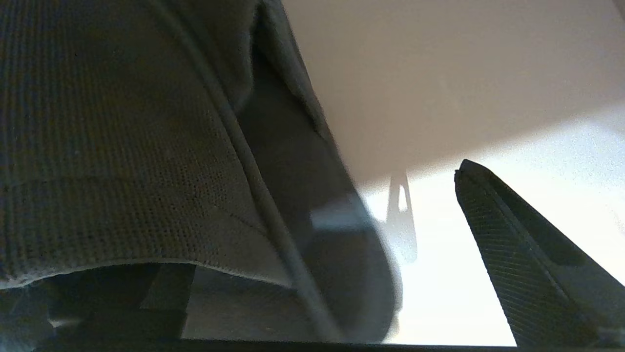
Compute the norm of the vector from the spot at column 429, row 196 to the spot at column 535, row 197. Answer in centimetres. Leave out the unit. 10.0
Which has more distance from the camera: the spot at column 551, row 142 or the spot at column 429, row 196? spot at column 551, row 142
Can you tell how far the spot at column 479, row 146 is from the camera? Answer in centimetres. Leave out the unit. 23.7
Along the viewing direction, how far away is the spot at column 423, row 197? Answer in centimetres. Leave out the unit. 21.3
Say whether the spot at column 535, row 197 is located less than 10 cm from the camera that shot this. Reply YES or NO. NO.
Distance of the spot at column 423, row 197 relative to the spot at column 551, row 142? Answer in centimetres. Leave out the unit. 12.7
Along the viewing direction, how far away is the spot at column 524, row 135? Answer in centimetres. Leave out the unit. 24.8
